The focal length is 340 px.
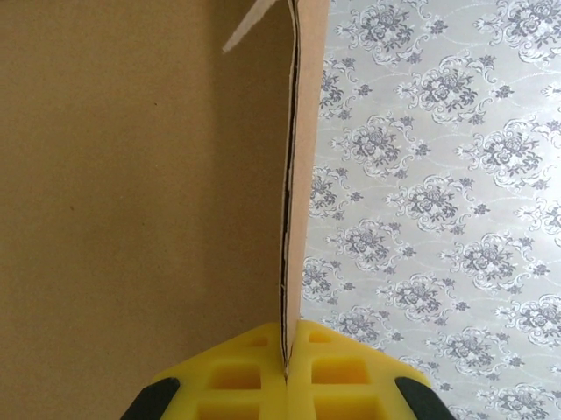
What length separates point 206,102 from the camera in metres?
0.13

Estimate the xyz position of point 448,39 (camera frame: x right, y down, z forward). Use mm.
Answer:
(159, -163, 323)

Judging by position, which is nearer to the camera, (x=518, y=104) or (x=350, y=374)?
(x=350, y=374)

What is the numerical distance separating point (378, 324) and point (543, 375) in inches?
7.29

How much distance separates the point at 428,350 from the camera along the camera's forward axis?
41.9cm

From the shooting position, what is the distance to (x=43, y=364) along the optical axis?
0.537 ft

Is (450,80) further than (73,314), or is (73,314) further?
(450,80)

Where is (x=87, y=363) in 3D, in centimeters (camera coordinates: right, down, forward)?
(-9.2, 7.3, 16.0)

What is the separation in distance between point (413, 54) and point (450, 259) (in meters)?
0.22

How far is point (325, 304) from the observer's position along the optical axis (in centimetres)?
44.7

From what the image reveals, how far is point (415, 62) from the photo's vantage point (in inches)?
13.27

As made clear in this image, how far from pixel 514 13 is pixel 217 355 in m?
0.38

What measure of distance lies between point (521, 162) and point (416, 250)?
136 mm

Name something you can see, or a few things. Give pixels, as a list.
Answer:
- upright cardboard wall (297, 176)

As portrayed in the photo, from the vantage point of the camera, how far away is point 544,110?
315 mm

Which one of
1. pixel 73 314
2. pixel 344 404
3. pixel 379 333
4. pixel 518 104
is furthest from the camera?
pixel 379 333

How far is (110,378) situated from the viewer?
159 millimetres

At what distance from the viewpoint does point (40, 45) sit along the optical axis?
0.436 feet
